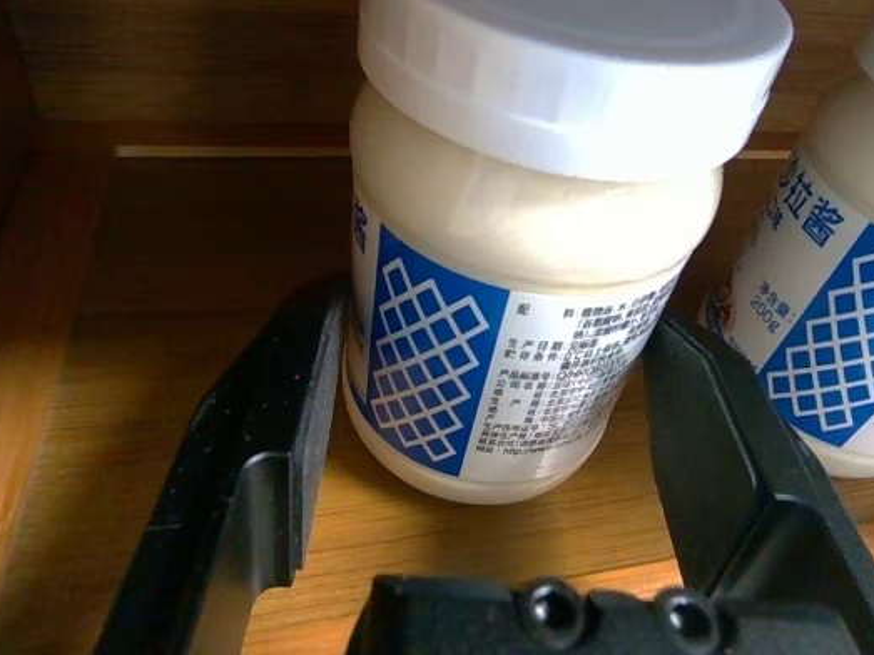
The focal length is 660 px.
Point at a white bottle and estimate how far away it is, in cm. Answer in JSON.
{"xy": [569, 69], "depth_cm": 6.2}
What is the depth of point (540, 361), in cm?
8.9
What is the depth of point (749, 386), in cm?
8.5
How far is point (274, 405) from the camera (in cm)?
7.4
